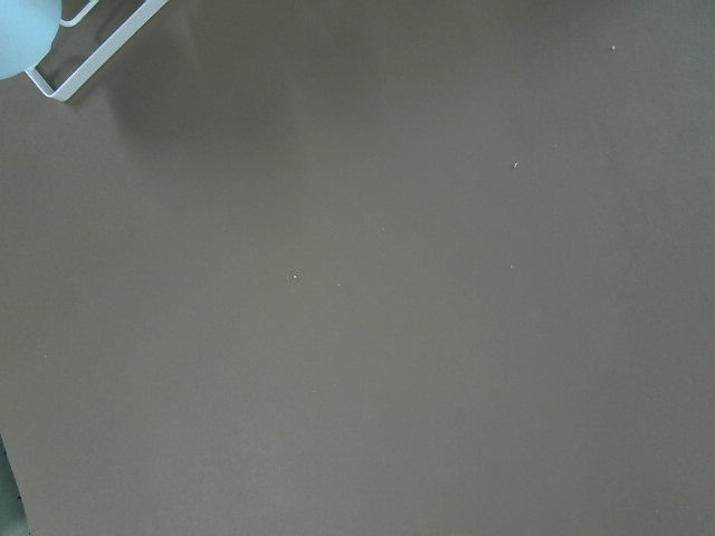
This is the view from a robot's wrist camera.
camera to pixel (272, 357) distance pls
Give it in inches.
14.2 inches
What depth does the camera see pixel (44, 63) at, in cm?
35.0 centimetres
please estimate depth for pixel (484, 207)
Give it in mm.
336 millimetres
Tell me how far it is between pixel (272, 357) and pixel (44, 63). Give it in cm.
25.3 centimetres
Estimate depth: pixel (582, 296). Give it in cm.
33.7 centimetres
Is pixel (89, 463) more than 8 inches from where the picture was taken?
yes
